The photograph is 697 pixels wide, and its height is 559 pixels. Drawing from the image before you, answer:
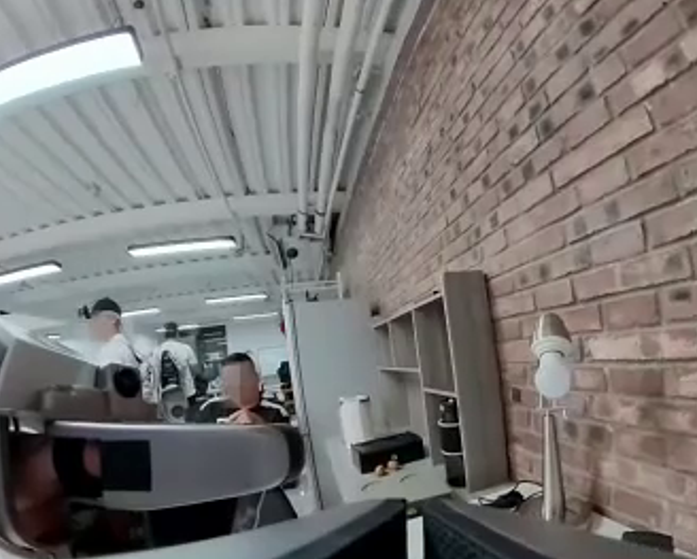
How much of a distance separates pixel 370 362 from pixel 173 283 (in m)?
3.44

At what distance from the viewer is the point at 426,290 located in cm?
130.4

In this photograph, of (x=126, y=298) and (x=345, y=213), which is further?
(x=126, y=298)

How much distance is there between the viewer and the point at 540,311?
63.4cm

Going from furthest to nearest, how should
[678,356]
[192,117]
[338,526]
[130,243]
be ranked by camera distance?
1. [130,243]
2. [192,117]
3. [678,356]
4. [338,526]

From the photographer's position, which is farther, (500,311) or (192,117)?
(192,117)

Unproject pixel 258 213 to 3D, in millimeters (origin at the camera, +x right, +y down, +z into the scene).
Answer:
(-953, -704, 3480)

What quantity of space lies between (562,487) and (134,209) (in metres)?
4.01

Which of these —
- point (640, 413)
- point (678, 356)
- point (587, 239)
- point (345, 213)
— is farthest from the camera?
point (345, 213)

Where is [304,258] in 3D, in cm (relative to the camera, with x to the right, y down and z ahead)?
(-54.3, -26.8, 411.3)

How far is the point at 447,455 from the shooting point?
76.6cm

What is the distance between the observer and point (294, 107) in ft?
7.59

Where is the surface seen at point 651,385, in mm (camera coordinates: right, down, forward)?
(471, 147, 352)

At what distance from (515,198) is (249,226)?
3673 millimetres

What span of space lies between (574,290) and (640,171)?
250mm

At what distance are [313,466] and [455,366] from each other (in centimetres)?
140.0

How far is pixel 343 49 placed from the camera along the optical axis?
1.42 meters

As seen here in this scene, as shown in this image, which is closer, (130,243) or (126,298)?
(130,243)

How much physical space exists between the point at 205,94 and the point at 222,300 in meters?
2.79

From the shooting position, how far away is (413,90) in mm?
1332

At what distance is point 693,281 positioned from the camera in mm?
301

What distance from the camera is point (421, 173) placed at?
4.225ft

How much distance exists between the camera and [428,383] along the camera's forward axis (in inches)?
38.98
